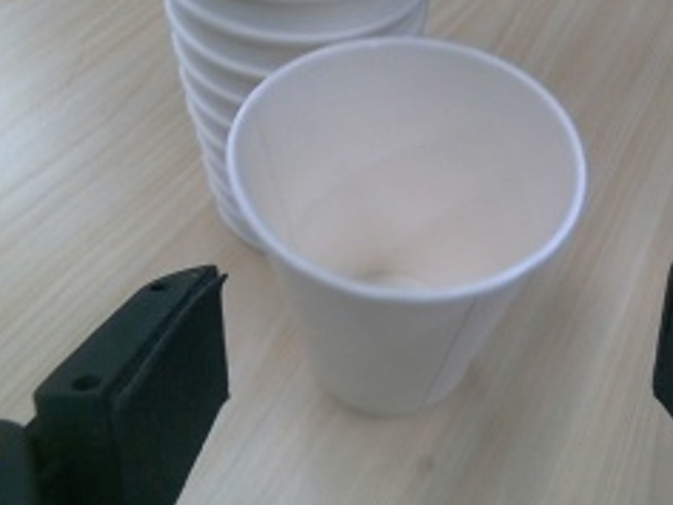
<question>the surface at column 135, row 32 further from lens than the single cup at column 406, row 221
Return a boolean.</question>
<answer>true</answer>
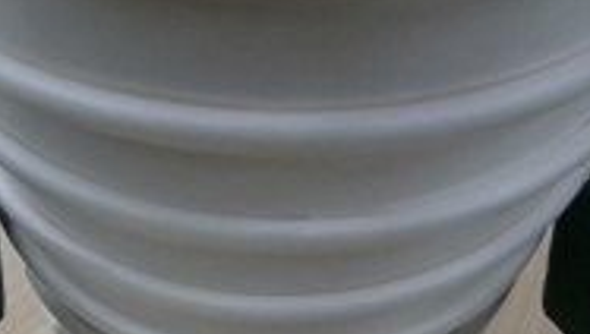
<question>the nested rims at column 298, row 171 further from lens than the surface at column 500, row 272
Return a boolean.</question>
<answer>false</answer>
